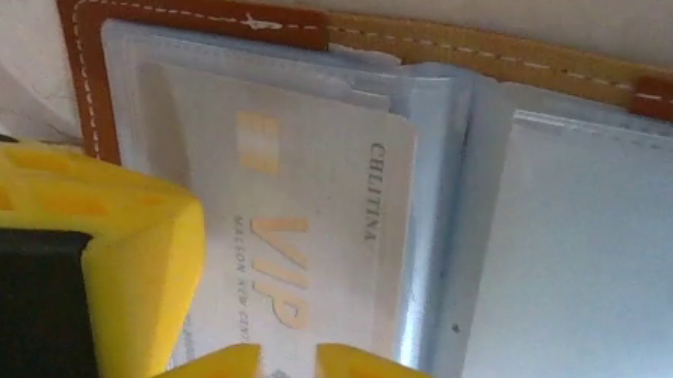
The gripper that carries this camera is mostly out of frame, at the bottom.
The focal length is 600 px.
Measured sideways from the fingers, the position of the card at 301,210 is 0.2 centimetres right.
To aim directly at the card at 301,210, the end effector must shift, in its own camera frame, up.
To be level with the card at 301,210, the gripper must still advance 1.9 centimetres.
